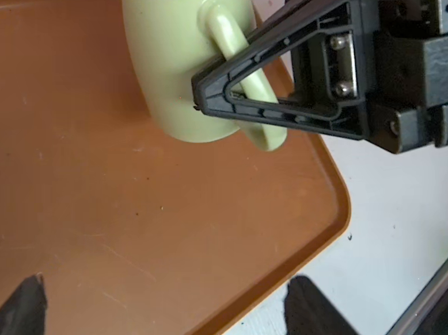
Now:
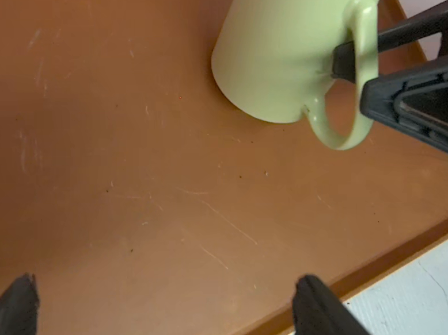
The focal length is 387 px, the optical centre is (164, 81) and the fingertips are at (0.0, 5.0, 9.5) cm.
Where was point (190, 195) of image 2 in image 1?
[88, 238]
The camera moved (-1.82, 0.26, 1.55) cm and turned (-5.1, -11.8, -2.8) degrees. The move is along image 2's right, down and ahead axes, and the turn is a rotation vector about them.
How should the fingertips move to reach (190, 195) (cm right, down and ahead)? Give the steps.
Match in image 1: (88, 238)
Lens distortion: small
With the camera's turn undone = (88, 238) rotated by (5.1, 11.8, 2.8) degrees = (163, 195)
Parallax in x = 163 - 190 = -27 px
Pixels from centre = 163 - 164 = -1 px
Depth = (focal length * move right - pixels from centre * move ahead) / parallax = (387 * (-1.82) - (-1) * 1.55) / (-27) = (-704.34 - (-1.55)) / (-27) = -702.79 / (-27) = 26.0 cm
Right of the camera ~ 1.8 cm
Down from the camera ~ 7.2 cm
From the fingertips = (right, down, depth) - fingertips = (1.8, 7.2, 26.0) - (0.0, 5.0, 9.5) = (1.8, 2.2, 16.5) cm
Between the fingers? no
